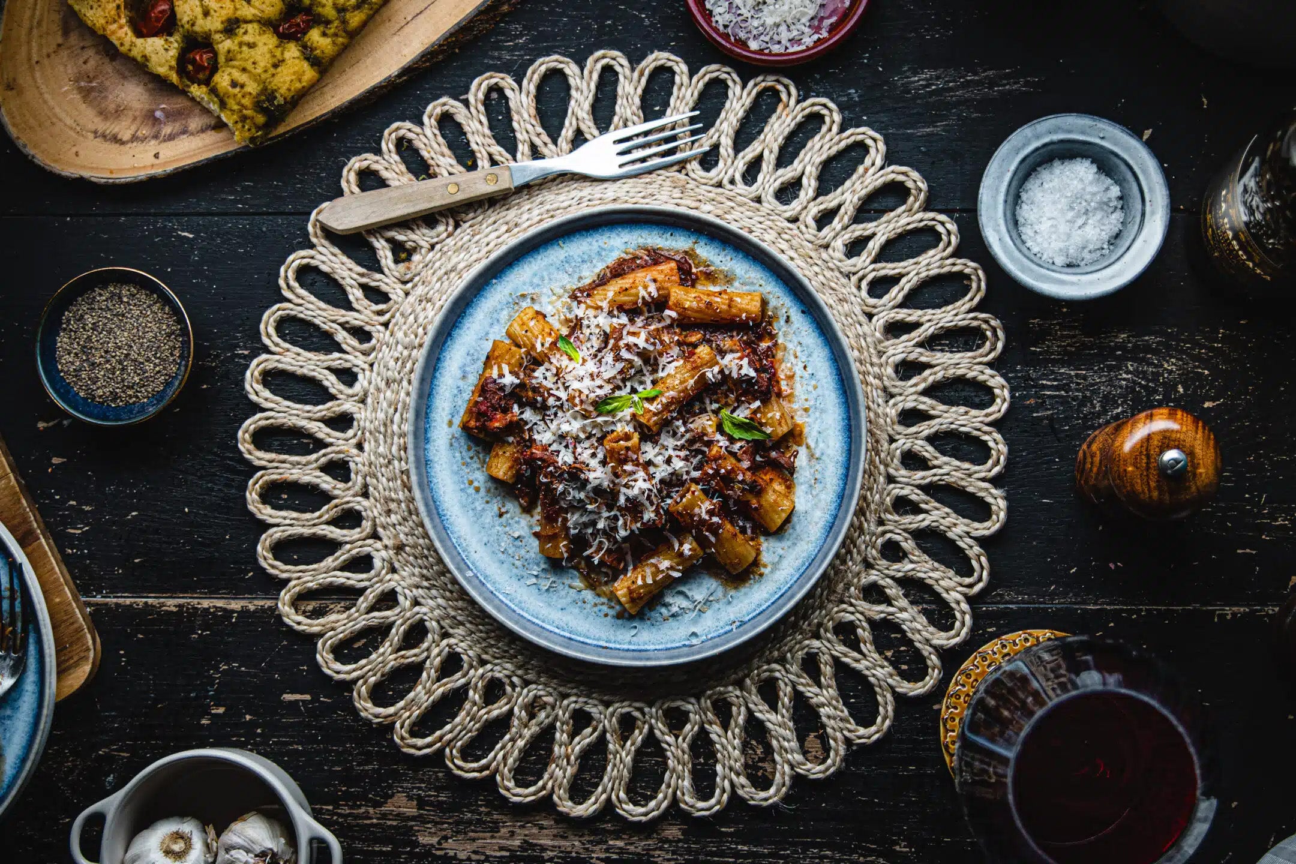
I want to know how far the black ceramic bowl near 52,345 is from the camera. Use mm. 562mm
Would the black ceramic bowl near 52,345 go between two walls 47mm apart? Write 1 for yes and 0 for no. 0
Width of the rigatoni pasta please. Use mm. 161mm
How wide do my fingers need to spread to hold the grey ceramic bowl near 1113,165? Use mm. 94mm
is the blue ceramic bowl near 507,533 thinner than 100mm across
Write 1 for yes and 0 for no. 0
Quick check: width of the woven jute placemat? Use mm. 393mm
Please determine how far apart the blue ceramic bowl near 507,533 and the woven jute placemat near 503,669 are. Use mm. 71mm
